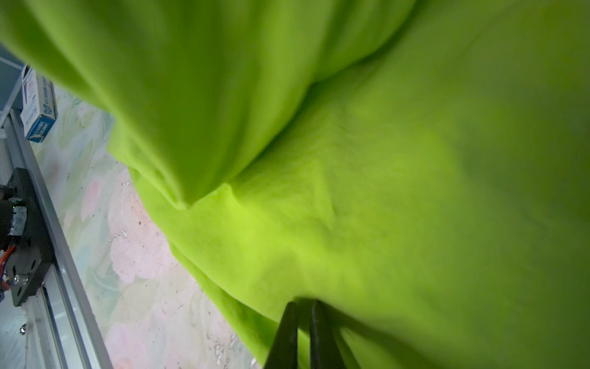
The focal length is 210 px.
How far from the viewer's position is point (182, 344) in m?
0.14

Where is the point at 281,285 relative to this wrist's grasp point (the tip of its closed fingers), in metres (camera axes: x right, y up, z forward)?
(-0.008, 0.009, 0.004)

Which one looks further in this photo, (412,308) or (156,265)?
(156,265)

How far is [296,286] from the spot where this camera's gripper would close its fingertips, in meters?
0.01

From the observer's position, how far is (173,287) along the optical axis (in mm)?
154

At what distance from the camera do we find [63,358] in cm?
19.5

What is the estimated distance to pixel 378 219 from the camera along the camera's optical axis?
0.08 metres

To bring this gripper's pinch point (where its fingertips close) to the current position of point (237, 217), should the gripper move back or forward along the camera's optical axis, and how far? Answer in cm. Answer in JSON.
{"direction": "forward", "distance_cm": 2.1}

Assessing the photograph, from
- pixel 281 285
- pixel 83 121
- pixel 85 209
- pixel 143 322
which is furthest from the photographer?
pixel 83 121

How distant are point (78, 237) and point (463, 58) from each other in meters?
0.35

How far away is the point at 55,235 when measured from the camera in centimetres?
24.4

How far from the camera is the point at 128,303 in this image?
0.17m

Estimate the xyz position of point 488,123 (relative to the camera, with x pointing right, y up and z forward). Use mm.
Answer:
(66, 22, 73)

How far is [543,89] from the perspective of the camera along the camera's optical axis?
0.229 ft

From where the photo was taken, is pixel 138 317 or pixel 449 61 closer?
pixel 449 61

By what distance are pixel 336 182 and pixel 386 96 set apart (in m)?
0.04

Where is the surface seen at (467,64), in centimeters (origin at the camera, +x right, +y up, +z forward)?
(6.3, 4.5, 7.8)

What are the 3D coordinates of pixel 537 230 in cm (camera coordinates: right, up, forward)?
(7.8, -1.2, 6.8)

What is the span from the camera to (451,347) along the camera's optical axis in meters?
0.07

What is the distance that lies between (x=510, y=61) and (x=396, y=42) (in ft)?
0.13

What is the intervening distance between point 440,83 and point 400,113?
0.68 inches

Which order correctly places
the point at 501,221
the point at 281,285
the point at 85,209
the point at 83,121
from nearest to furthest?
the point at 501,221 < the point at 281,285 < the point at 85,209 < the point at 83,121

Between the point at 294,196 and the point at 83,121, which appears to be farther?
the point at 83,121

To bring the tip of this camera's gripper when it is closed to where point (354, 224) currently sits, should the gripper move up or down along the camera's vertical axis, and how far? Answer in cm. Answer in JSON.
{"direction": "up", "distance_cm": 3.7}

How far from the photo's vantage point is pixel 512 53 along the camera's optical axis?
0.07m

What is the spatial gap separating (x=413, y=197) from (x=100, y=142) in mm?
320

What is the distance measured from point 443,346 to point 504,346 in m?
0.02
